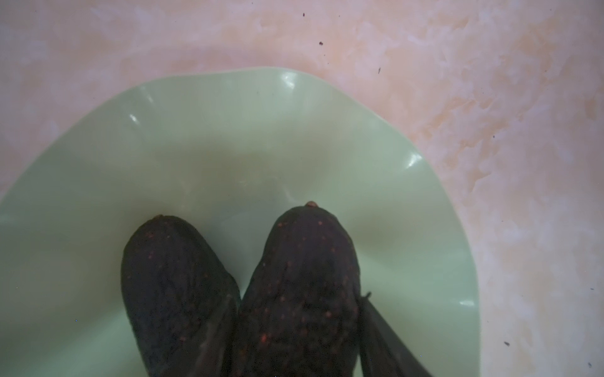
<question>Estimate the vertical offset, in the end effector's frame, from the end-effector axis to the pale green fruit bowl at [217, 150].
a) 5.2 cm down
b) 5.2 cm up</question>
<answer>b</answer>
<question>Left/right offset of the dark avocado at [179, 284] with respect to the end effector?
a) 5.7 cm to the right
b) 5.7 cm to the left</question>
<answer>b</answer>
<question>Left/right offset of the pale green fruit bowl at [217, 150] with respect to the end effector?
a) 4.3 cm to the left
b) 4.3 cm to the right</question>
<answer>a</answer>
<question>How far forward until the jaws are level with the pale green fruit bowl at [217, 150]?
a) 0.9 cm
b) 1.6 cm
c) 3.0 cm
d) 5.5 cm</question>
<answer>d</answer>
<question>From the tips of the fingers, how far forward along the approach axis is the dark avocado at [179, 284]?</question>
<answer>1.3 cm</answer>
